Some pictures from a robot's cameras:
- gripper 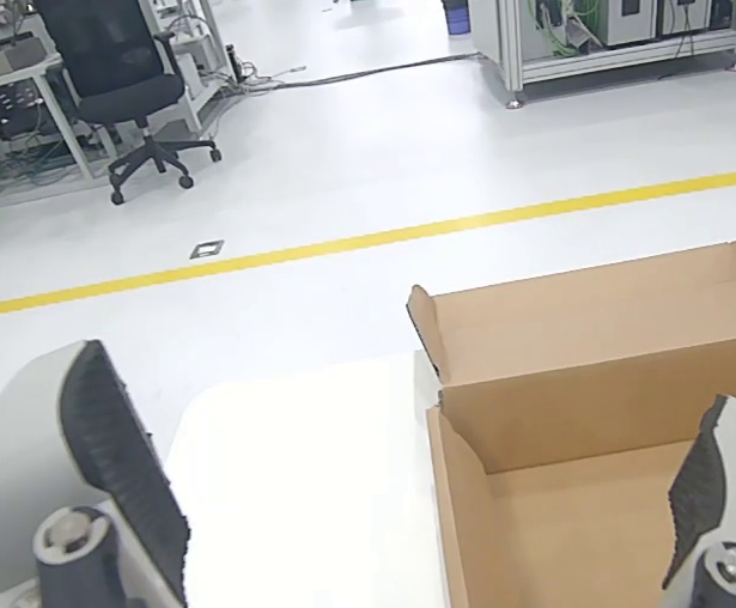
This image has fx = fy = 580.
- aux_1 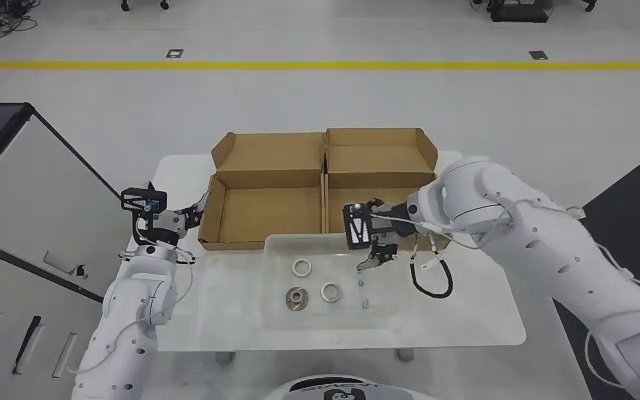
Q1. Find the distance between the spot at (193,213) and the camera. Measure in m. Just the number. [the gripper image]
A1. 2.7

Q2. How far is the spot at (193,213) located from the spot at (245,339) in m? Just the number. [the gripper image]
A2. 1.1

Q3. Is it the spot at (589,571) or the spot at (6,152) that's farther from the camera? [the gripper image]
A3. spot at (6,152)

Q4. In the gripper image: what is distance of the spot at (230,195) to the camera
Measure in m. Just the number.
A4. 2.8

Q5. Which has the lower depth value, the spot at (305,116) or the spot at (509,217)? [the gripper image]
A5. spot at (509,217)

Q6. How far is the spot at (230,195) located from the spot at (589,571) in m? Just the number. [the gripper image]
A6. 2.7

